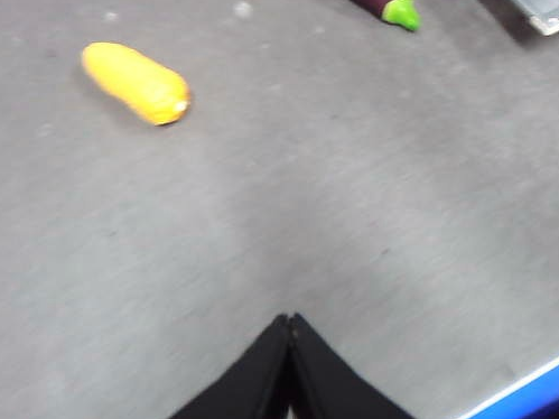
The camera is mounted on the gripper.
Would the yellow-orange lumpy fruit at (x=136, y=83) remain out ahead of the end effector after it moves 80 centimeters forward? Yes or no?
no
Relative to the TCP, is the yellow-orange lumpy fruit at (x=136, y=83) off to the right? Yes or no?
no
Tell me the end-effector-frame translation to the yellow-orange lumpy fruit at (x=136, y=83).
left by 13.7 centimeters, then up by 3.3 centimeters, then forward by 36.6 centimeters
